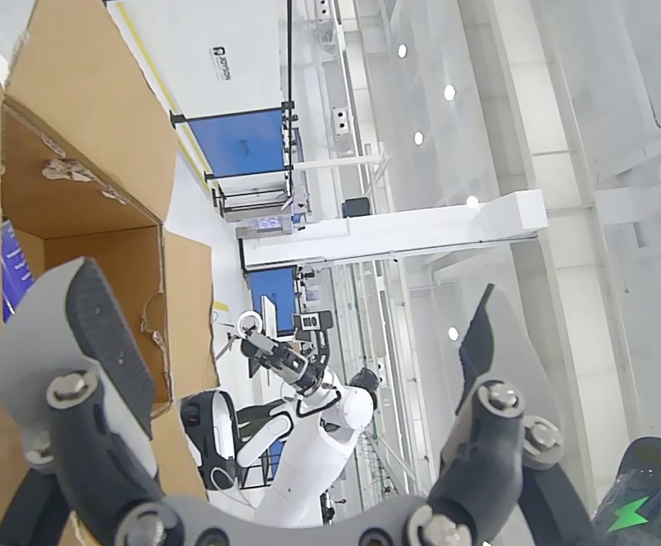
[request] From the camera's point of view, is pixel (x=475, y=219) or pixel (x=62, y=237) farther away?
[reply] Pixel (x=475, y=219).
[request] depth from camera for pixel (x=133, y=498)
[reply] 0.07 m.
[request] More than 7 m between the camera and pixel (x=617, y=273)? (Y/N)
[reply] N.
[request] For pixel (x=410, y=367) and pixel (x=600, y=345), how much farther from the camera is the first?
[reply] 2.30 m.
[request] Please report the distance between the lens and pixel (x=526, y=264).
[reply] 5.59 m.
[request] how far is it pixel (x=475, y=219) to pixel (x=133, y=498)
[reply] 5.96 m.
